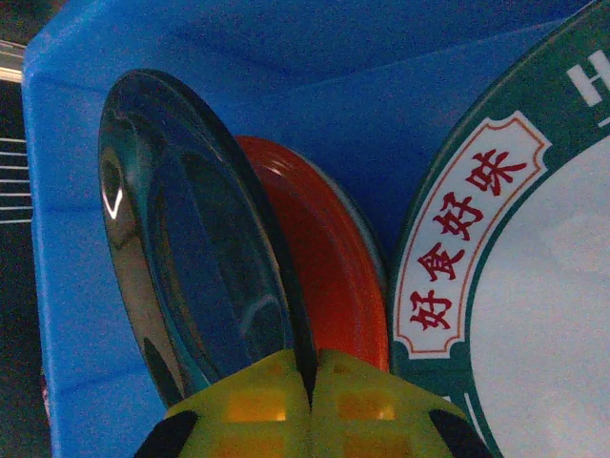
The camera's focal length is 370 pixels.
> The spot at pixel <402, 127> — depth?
The camera is 14.5 centimetres from the spot at pixel <402, 127>.
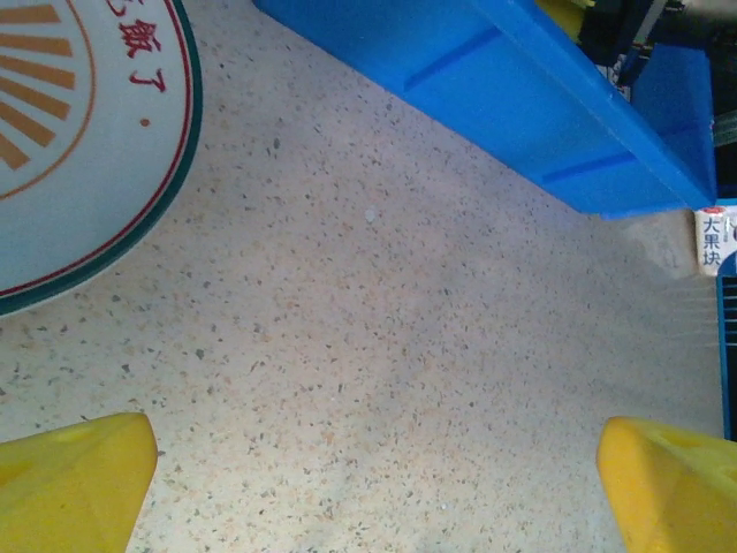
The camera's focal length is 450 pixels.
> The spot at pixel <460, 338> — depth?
The camera is 28.6 centimetres from the spot at pixel <460, 338>.
